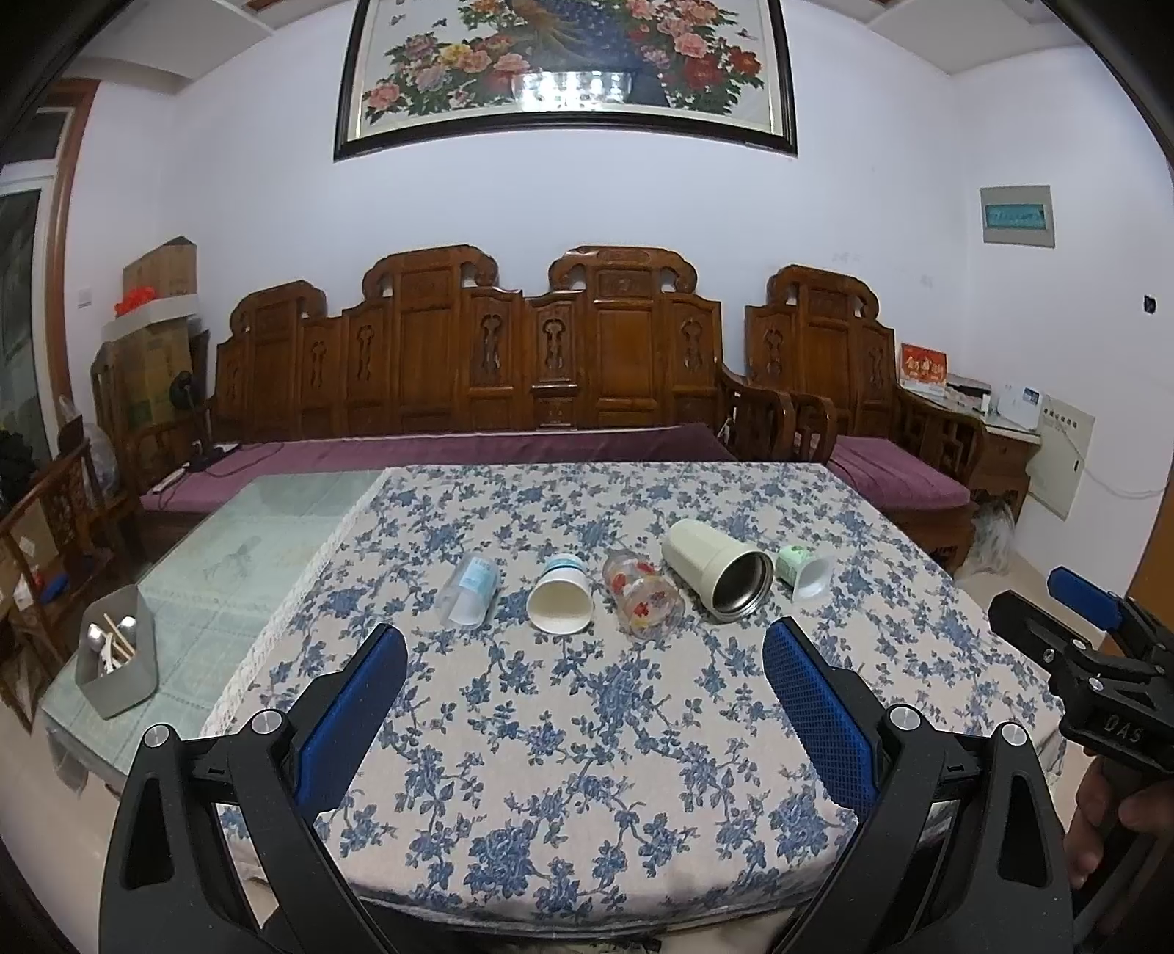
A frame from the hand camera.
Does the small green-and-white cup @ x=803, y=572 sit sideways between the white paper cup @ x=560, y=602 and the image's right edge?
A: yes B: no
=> A
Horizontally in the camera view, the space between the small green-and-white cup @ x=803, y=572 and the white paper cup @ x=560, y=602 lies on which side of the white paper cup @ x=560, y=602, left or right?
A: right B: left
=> A
